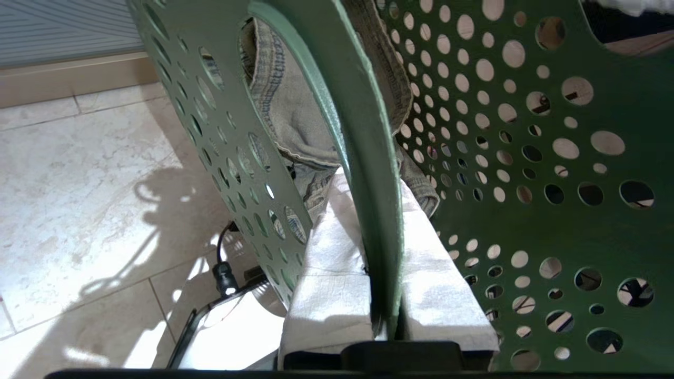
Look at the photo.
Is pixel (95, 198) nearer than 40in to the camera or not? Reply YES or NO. YES.
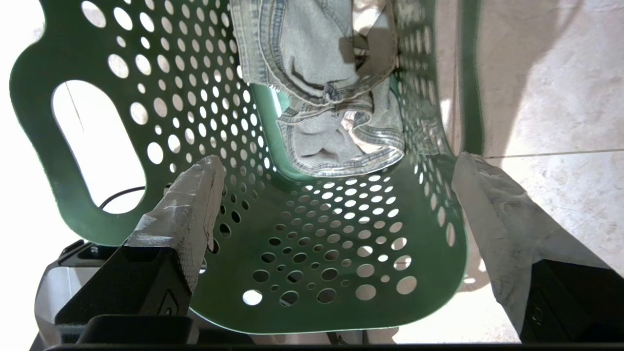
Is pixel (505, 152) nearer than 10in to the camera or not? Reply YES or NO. NO.
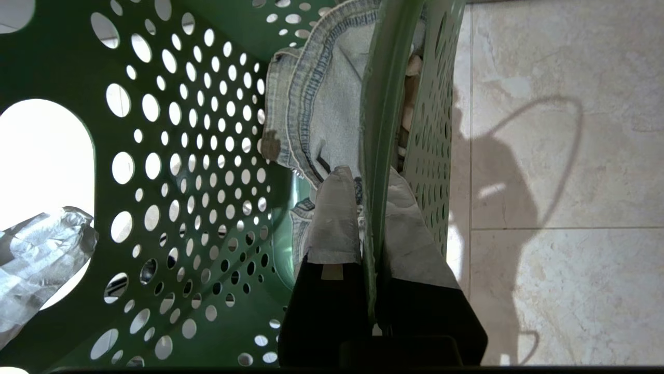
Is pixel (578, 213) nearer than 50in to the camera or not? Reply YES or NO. YES.
